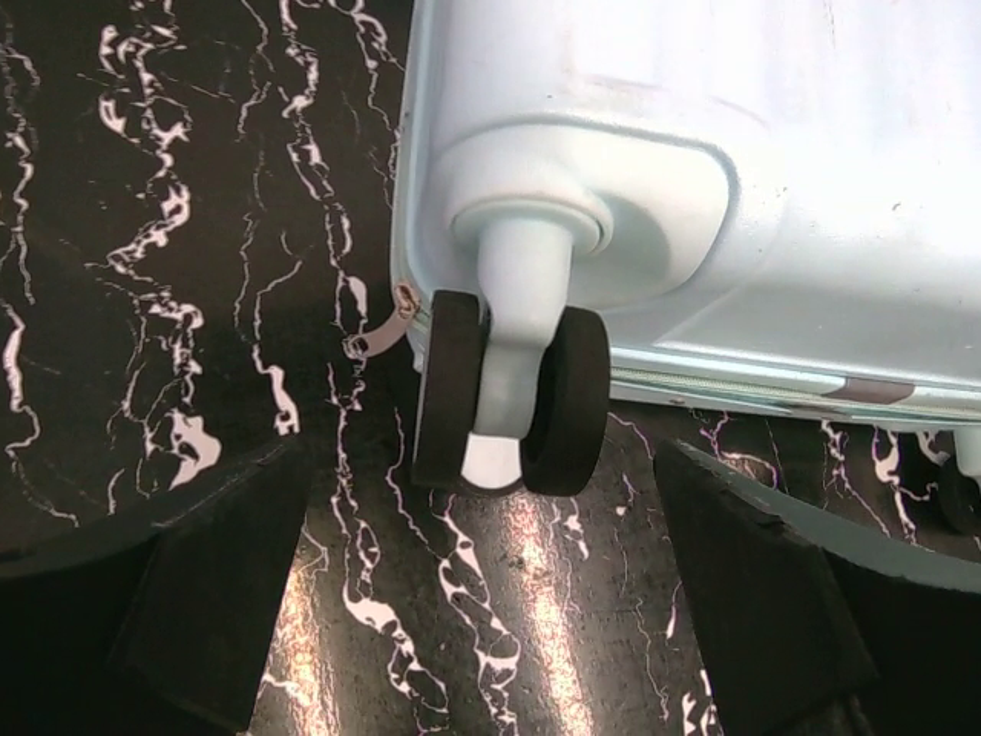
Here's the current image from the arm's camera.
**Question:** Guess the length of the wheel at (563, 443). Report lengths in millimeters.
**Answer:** 52 millimeters

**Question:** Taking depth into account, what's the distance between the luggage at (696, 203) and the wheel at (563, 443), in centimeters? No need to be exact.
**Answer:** 7 centimeters

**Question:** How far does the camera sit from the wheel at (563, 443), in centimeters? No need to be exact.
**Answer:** 16 centimeters

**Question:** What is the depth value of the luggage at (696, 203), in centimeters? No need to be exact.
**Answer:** 15 centimeters

